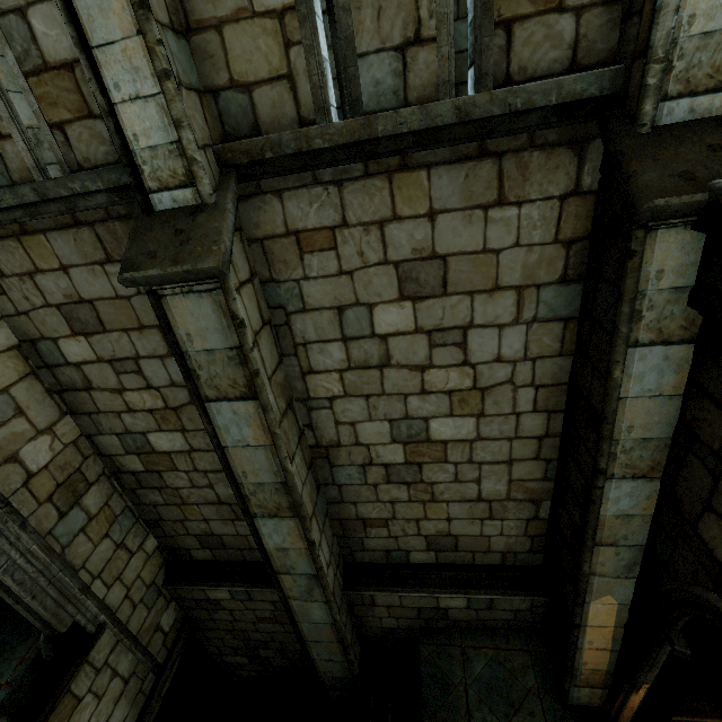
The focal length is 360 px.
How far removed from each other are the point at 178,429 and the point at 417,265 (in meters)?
3.71

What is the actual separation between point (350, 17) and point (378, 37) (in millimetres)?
233

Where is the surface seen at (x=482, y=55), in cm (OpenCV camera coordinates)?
(87, -219, 259)

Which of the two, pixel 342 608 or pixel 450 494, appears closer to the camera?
pixel 450 494

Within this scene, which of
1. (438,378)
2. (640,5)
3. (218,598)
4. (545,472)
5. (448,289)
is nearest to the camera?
(640,5)

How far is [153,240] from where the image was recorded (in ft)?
9.47

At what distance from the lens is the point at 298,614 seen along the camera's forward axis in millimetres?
5250

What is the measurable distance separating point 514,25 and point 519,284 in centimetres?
187

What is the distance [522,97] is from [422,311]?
179 centimetres

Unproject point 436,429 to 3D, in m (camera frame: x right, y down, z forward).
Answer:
(0.89, 0.81, 4.29)

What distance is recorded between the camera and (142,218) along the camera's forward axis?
300 cm

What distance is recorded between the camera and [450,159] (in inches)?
114

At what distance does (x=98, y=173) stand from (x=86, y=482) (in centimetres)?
413

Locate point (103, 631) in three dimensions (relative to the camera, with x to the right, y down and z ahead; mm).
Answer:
(-3637, 3812, 5094)

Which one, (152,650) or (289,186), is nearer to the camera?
(289,186)

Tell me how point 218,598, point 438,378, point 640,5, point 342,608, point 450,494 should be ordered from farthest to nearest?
1. point 218,598
2. point 342,608
3. point 450,494
4. point 438,378
5. point 640,5

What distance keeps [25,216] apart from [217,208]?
2159mm

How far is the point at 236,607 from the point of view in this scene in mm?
6375

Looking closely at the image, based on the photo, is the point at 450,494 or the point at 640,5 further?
the point at 450,494

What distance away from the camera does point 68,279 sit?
3816mm

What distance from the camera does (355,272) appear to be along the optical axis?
3453 mm

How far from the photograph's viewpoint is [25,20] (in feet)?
9.14

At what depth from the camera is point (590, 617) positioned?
161 inches
